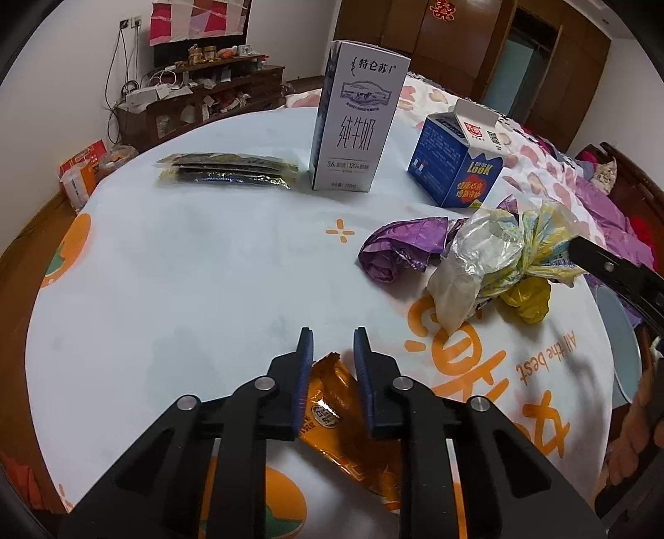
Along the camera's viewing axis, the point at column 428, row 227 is 15.4 cm out.
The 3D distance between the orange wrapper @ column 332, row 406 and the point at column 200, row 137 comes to 29.6 cm.
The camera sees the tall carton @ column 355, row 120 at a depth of 17.2 cm.
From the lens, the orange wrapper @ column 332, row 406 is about 10.1 cm away.
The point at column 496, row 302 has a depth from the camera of 17.2 cm.
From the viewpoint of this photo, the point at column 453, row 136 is 19.6 cm away.
